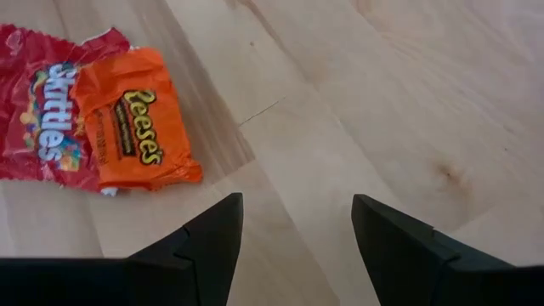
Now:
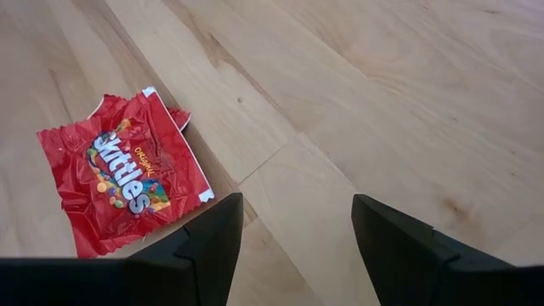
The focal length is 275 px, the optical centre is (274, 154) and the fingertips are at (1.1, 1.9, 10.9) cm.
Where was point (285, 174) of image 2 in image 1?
[288, 121]
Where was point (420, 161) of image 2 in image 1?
[422, 126]
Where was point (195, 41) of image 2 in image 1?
out of view
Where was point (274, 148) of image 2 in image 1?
[281, 94]
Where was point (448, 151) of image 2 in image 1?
[450, 120]
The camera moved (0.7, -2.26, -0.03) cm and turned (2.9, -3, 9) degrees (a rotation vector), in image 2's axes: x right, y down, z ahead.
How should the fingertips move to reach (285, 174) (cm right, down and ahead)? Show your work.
Same point in image 1: (288, 121)
Lens distortion: small
Without the rotation = (288, 121) rotated by (-2.9, 3, -9) degrees = (298, 132)
Parallax in y = 132 - 174 = -42 px
Pixels from centre = 132 - 154 = -22 px
Depth = (focal length * move down - pixels from centre * move ahead) / parallax = (275 * (-2.26) - (-22) * (-0.03)) / (-42) = (-621.5 - 0.66) / (-42) = -622.16 / (-42) = 14.8 cm
Right of the camera = (x - centre x) * depth / focal length = (285 - 274) * 14.8 / 275 = 0.6 cm
Down from the camera = (y - centre y) * depth / focal length = (174 - 154) * 14.8 / 275 = 1.1 cm
Offset = (right, down, depth) - fingertips = (0.6, 1.1, 14.8) - (1.1, 1.9, 10.9) = (-0.5, -0.8, 3.9) cm
If I closed now, would that point be between the fingertips? no
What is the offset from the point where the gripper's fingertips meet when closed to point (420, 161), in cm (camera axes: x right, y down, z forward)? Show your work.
Same point in image 1: (422, 126)
Lens distortion: small
Without the rotation = (422, 126) rotated by (-2.9, 3, -9) degrees = (435, 115)
Parallax in y = 115 - 161 = -46 px
Pixels from centre = 115 - 154 = -39 px
Depth = (focal length * move down - pixels from centre * move ahead) / parallax = (275 * (-2.26) - (-39) * (-0.03)) / (-46) = (-621.5 - 1.17) / (-46) = -622.67 / (-46) = 13.5 cm
Right of the camera = (x - centre x) * depth / focal length = (420 - 274) * 13.5 / 275 = 7.2 cm
Down from the camera = (y - centre y) * depth / focal length = (161 - 154) * 13.5 / 275 = 0.3 cm
Offset = (right, down, depth) - fingertips = (7.2, 0.3, 13.5) - (1.1, 1.9, 10.9) = (6.1, -1.6, 2.6) cm
If I closed now, would that point be between the fingertips? no
